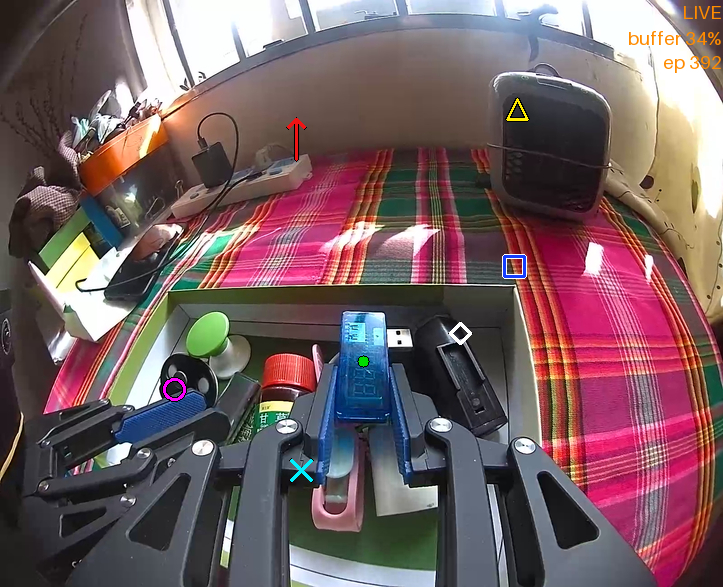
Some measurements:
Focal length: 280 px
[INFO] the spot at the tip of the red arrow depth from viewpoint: 0.382 m.
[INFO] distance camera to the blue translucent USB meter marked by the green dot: 0.122 m.
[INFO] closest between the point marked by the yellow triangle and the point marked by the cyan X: The point marked by the cyan X.
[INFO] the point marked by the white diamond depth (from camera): 0.130 m.
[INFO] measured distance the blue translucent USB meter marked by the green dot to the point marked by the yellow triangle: 0.226 m.
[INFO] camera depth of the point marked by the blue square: 0.182 m.
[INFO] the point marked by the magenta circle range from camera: 0.140 m.
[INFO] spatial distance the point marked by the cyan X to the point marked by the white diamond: 0.097 m.
